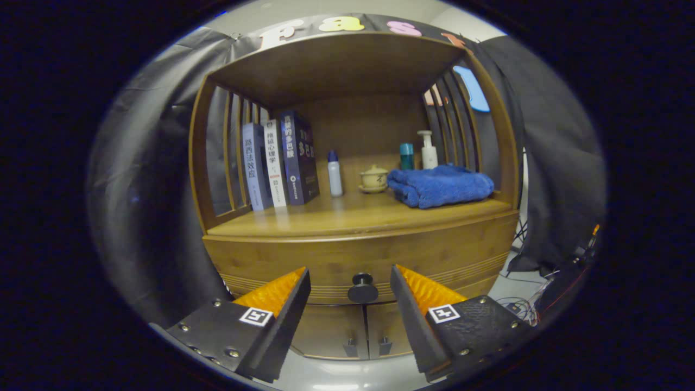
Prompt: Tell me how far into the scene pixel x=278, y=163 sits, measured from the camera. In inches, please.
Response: The estimated depth of pixel x=278, y=163 from the camera is 15.7 inches.

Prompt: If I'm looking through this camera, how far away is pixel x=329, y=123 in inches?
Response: In camera coordinates, pixel x=329, y=123 has a depth of 20.6 inches.

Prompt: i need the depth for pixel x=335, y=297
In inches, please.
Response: In this image, the depth of pixel x=335, y=297 is roughly 9.3 inches.

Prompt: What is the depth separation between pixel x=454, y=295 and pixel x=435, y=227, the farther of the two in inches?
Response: The distance from the camera to pixel x=435, y=227 minus the distance to pixel x=454, y=295 comes out to 5.1 inches.

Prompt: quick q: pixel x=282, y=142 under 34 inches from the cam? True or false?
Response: true

